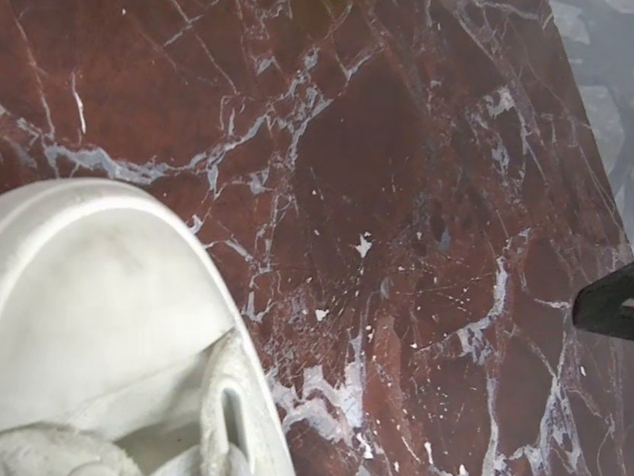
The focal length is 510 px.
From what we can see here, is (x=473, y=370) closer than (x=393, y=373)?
No

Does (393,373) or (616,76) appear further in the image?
(616,76)

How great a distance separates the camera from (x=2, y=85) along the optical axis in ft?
0.506

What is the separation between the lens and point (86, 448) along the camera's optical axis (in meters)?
0.093

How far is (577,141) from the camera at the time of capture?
550 mm

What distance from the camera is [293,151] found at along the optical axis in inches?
9.91

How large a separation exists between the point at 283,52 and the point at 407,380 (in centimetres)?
16.1

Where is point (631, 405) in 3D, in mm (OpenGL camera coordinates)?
(248, -133, -477)

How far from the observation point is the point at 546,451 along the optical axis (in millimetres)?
350

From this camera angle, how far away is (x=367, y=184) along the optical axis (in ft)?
0.944

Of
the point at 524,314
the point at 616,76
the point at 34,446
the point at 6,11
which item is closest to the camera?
the point at 34,446

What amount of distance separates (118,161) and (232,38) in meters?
0.091

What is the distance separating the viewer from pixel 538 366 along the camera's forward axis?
37.3 centimetres

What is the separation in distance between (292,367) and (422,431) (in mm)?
89

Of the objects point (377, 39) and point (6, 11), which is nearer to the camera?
point (6, 11)

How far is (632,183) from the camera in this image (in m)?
0.649

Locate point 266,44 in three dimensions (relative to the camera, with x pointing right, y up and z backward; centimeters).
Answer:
(-2.7, 8.3, -25.9)

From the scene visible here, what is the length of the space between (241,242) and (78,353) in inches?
4.55

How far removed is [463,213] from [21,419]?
30.6 cm

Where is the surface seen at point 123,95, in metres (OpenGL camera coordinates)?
(-0.072, 0.049, -0.188)

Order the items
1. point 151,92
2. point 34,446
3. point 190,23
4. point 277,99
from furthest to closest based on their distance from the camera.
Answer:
point 277,99 → point 190,23 → point 151,92 → point 34,446

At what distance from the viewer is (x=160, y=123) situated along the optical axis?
19.8cm

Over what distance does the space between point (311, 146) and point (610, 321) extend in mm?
138
